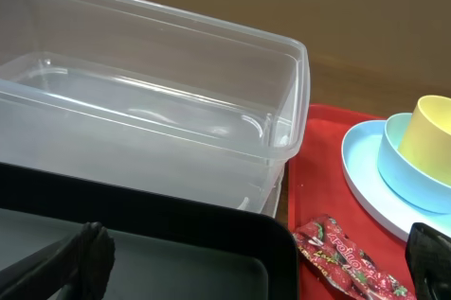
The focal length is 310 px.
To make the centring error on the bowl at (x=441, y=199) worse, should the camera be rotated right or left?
Left

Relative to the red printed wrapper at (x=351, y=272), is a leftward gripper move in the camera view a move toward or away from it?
Away from

